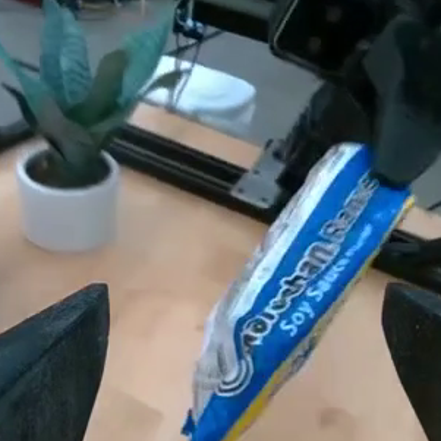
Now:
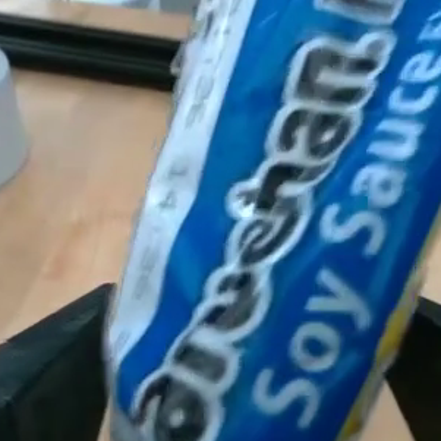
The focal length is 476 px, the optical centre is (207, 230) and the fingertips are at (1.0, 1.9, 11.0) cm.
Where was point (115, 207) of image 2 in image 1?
[162, 285]
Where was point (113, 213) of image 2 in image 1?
[160, 289]
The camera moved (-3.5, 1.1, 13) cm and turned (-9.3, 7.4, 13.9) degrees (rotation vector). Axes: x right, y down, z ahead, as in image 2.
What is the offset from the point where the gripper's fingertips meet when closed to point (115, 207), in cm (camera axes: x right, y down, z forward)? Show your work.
Same point in image 1: (162, 285)
Lens distortion: small
Without the rotation = (162, 285) rotated by (9.3, -7.4, -13.9) degrees = (105, 225)
Shift in y = 225 - 207 = 18 px
Pixels from centre = 225 - 230 = -5 px
Depth = (focal length * move down - pixels from centre * move ahead) / shift = (476 * 1.1 - (-5) * 13) / 18 = (523.6 - (-65)) / 18 = 588.6 / 18 = 32.7 cm
Right of the camera = (x - centre x) * depth / focal length = (115 - 207) * 32.7 / 476 = -6.3 cm
Down from the camera = (y - centre y) * depth / focal length = (207 - 230) * 32.7 / 476 = -1.6 cm
From the fingertips = (right, down, depth) - fingertips = (-6.3, -1.6, 32.7) - (1.0, 1.9, 11.0) = (-7.3, -3.5, 21.7) cm
Between the fingers? no
